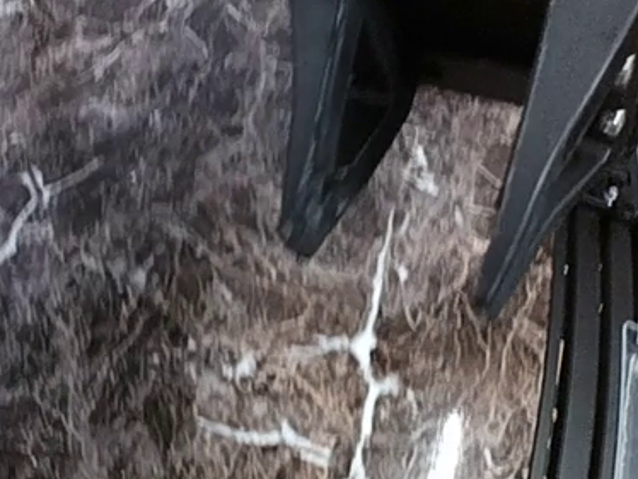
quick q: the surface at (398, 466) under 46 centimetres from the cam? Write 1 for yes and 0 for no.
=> 1
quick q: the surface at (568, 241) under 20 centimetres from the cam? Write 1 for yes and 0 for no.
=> 0
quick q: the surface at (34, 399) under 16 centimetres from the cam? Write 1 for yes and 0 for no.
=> 0
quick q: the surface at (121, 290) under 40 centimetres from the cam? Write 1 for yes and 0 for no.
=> 1
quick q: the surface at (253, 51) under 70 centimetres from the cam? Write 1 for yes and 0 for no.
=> 1
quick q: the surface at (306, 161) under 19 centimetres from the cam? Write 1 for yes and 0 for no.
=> 1
